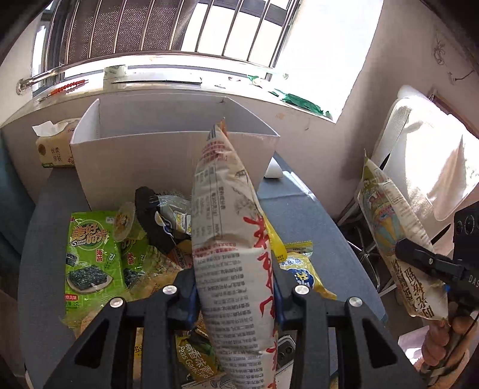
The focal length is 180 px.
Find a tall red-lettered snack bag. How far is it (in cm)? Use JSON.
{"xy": [230, 239], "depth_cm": 8.3}
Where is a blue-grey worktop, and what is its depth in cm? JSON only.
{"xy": [299, 215], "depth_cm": 32.9}
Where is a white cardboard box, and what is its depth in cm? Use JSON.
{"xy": [168, 161], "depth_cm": 21.0}
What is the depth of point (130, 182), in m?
0.20
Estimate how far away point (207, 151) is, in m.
0.10
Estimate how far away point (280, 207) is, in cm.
33.1
